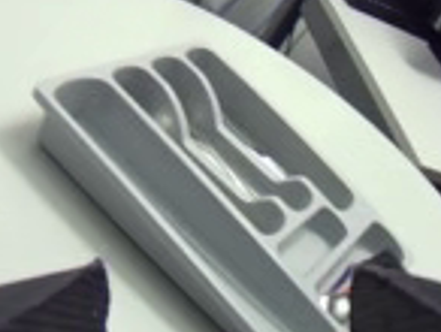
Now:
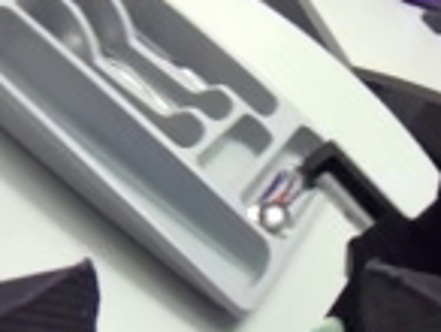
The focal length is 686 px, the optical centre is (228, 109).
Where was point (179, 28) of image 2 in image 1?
[264, 116]
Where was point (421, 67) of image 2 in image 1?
out of view
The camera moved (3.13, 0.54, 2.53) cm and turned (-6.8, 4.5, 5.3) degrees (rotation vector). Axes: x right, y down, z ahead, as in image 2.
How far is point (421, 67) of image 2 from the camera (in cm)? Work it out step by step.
In image 1: out of view, so can't triangulate
Depth by eye ≈ 115.6 cm
